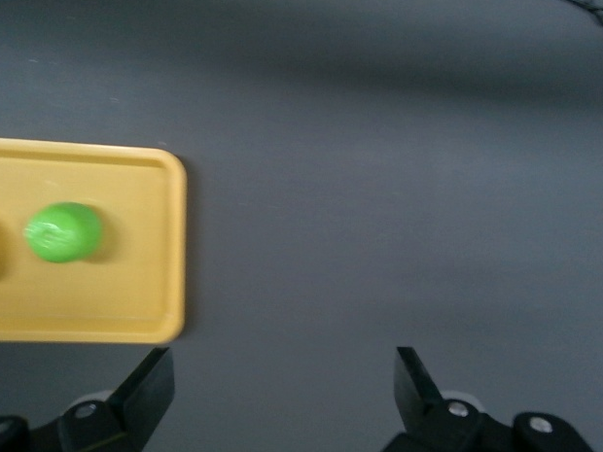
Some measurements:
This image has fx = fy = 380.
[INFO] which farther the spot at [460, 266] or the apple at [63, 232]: The spot at [460, 266].
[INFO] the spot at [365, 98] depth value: 53 centimetres.
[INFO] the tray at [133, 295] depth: 53 centimetres.
